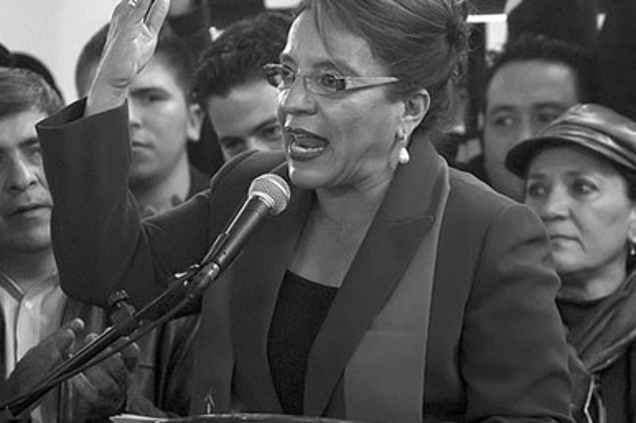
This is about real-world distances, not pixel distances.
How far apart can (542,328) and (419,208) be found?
0.89 ft

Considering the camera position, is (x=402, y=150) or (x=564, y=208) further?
(x=564, y=208)

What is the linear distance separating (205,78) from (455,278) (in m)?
2.40

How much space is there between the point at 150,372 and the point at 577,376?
0.69 m

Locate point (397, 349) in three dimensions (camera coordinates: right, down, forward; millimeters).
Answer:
(98, 170, 4421)

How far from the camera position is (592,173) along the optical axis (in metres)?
6.31

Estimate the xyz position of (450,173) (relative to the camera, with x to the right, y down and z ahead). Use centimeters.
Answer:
(18, -5, 484)

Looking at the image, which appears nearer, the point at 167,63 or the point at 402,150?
the point at 402,150

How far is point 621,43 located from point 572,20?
385 mm

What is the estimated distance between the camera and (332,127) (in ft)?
15.1

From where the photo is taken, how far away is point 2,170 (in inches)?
247

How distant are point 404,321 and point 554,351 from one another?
0.19m

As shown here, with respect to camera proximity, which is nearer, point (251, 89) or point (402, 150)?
point (402, 150)

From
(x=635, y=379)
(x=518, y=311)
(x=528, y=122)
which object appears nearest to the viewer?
(x=518, y=311)

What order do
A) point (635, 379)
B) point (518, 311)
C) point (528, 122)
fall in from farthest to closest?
point (528, 122) > point (635, 379) > point (518, 311)

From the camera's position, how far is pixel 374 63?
4.65 metres

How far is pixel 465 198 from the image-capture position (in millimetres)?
4684

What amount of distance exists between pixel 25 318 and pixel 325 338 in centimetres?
164

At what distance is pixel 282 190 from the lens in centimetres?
423

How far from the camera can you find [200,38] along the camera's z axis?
7.62 m

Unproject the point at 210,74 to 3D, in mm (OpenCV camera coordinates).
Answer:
(-206, -261, 6840)

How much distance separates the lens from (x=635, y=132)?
6356 mm

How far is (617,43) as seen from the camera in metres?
6.81
